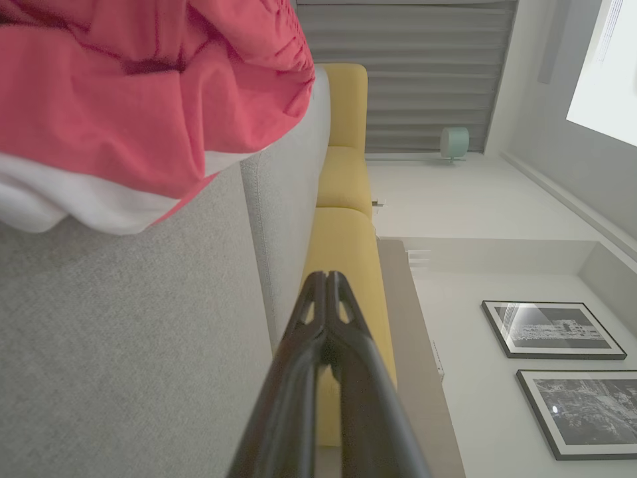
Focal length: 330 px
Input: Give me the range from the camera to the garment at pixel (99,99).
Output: About 0.11 m.
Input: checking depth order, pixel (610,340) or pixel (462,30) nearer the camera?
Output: Pixel (610,340) is the nearer one.
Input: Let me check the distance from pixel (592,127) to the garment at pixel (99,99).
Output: They're about 3.40 m apart.
